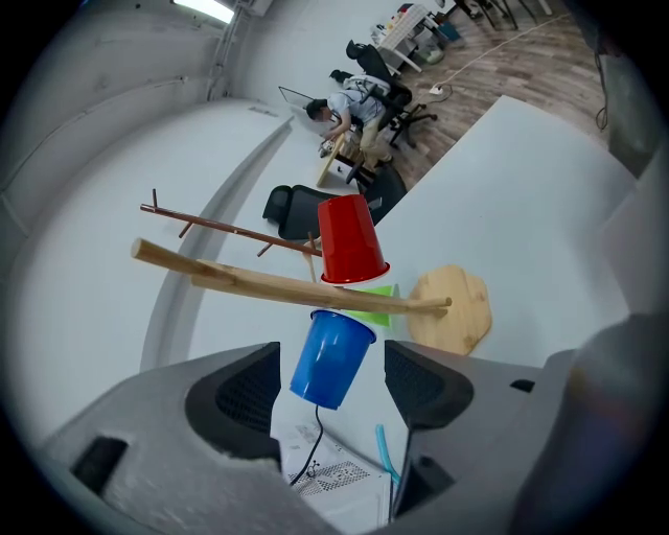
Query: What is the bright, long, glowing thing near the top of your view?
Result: A strip light.
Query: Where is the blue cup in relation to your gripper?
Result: The blue cup is between the two dark fingertips of your gripper.
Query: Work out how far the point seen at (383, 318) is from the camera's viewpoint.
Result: About 202 millimeters.
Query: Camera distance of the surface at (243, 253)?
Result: About 889 millimeters.
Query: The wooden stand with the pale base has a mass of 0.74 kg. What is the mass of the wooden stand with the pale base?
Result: 0.74 kg.
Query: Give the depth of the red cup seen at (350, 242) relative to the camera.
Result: About 130 millimeters.
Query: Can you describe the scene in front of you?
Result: Your gripper is over a white work surface with plastic cups and a wooden stand with pegs on a pale base. Beyond it are office chairs and a seated person leaning forward, in a room with white walls and a wood-look floor.
